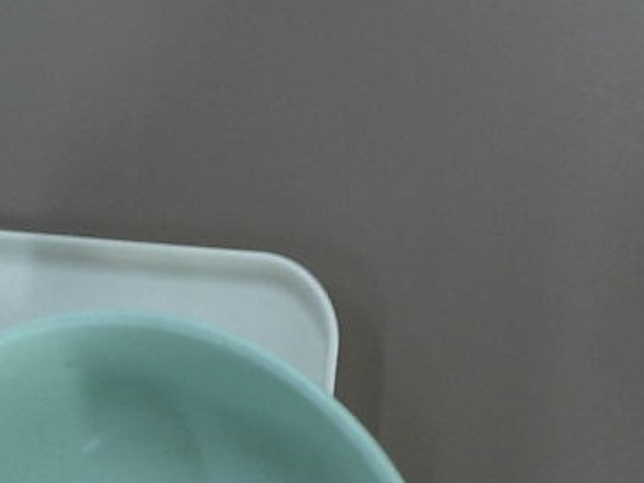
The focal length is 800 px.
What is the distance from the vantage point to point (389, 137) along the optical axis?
0.321 meters

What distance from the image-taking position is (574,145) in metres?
0.304

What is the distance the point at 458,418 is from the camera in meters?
0.301

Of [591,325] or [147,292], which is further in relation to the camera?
[147,292]

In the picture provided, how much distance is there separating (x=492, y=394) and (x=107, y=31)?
0.739 feet

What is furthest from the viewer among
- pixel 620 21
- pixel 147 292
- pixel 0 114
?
pixel 0 114

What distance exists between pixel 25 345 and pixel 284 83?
16.4cm

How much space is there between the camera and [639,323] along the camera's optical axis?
0.291m

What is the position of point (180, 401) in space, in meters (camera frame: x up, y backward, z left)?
(-0.043, -0.222, 0.038)

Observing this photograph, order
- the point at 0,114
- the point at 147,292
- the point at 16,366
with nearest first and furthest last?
1. the point at 16,366
2. the point at 147,292
3. the point at 0,114

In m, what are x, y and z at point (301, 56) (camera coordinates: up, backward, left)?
(0.078, -0.334, 0.009)

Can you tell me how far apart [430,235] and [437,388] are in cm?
5.9

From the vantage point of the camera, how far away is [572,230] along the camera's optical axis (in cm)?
30.1

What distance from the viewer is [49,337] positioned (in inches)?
8.39

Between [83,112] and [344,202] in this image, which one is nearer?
[344,202]

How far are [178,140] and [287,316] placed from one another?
0.292ft

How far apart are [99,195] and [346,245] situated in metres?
0.109

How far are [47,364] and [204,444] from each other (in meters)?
0.047

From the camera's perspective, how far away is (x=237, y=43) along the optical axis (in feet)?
1.120

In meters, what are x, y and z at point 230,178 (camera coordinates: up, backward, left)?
(0.026, -0.334, 0.038)

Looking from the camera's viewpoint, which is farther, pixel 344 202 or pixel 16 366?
pixel 344 202

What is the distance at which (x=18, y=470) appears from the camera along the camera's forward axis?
218mm

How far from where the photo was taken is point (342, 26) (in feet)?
1.088
